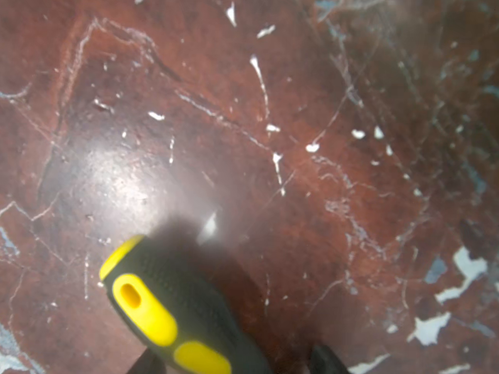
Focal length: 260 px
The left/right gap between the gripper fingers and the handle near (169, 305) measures 0.7 in left.
